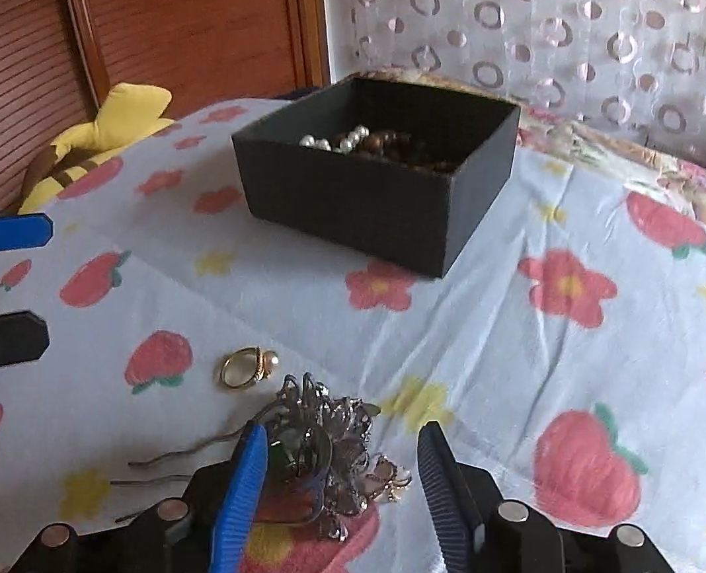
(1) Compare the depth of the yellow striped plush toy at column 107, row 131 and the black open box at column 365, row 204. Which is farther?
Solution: the yellow striped plush toy
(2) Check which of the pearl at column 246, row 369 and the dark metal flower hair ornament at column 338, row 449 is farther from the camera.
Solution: the pearl
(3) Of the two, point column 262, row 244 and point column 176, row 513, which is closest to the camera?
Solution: point column 176, row 513
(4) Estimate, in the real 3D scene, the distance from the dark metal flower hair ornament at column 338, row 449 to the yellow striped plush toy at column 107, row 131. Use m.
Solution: 0.707 metres
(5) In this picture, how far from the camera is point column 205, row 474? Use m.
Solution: 0.084 metres
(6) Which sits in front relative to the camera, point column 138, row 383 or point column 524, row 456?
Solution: point column 524, row 456
